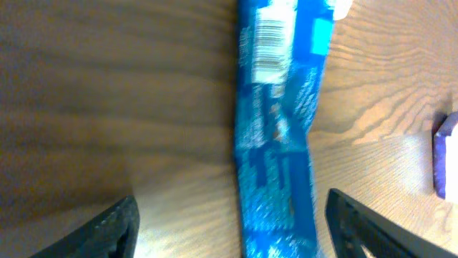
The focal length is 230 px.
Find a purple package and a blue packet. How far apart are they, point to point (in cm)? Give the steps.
Purple package: at (446, 136), depth ~ 38.2 cm
Blue packet: at (285, 26), depth ~ 12.5 cm
Gap across the image ~ 34.0 cm
Depth gap = 38.2 - 12.5 = 25.7 cm
Total distance = sqrt(gap across the image**2 + depth gap**2) = sqrt(34.0**2 + 25.7**2) = 42.6 cm
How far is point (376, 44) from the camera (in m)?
0.251
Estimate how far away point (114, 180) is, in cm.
10.0
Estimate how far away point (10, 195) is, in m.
0.080
